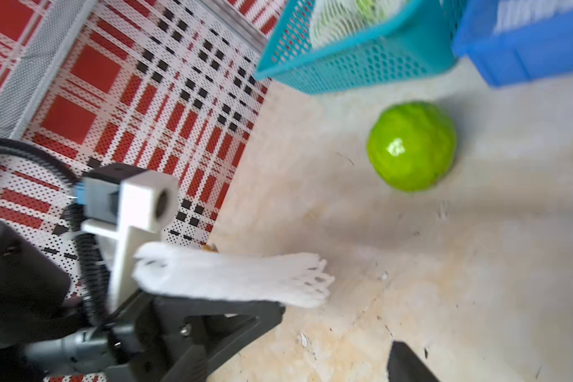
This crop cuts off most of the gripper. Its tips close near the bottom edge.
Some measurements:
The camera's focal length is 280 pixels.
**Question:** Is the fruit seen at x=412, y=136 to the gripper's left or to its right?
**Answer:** Right

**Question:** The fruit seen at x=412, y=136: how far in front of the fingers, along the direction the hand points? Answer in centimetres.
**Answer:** 16.7 centimetres

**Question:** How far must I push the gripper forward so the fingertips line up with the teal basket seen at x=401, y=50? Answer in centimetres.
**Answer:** 25.3 centimetres

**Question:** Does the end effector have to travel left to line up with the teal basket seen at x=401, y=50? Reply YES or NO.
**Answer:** NO

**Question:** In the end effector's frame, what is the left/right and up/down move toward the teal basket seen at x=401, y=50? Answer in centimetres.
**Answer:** 10.7 centimetres right, 9.1 centimetres up

